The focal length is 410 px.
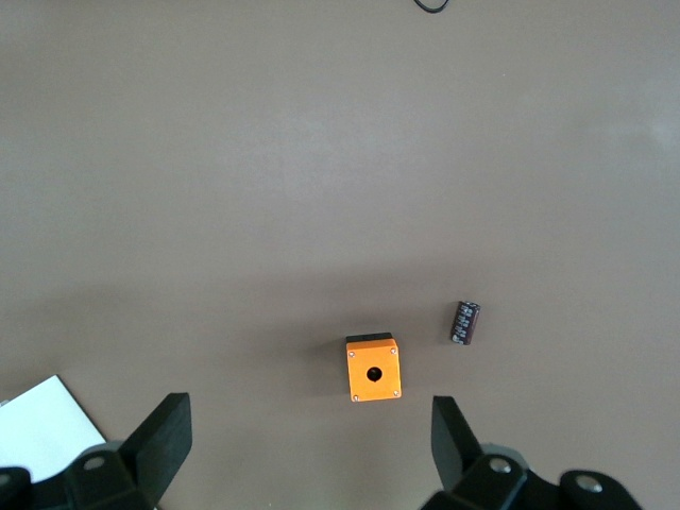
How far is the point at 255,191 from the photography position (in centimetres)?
60.4

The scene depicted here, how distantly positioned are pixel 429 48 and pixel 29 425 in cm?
75.9

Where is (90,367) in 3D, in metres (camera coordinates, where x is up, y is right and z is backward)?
(-0.172, -0.392, -0.634)

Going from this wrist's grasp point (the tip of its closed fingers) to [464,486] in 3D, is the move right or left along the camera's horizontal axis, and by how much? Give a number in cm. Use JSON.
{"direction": "right", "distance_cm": 4.1}

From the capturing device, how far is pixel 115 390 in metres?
0.640

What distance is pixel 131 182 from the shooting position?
59.8cm

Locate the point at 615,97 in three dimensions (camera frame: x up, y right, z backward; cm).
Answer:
(23.4, 40.0, -59.6)

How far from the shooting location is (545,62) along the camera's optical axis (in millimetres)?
587

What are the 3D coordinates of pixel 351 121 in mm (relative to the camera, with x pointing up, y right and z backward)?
(195, 12, -593)

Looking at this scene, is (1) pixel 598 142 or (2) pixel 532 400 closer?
(1) pixel 598 142

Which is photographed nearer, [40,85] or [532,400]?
[40,85]

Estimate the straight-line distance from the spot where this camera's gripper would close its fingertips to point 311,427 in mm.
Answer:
537

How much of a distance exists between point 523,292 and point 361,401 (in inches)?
11.96

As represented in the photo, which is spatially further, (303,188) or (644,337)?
(644,337)

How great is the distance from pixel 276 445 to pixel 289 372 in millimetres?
127

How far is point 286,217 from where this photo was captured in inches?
24.01

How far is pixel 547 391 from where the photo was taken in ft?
2.152

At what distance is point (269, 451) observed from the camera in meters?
0.659

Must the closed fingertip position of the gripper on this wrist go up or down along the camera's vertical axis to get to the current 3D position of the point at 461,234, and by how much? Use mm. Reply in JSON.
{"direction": "up", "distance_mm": 93}

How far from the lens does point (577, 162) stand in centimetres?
60.8

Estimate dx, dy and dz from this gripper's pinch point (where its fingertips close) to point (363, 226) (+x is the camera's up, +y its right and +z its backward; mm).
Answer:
(104, 42, -450)

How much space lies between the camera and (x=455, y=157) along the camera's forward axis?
0.603m

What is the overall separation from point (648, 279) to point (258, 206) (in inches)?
24.07

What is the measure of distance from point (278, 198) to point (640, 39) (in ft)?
1.864

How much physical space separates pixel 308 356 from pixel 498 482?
1.828ft
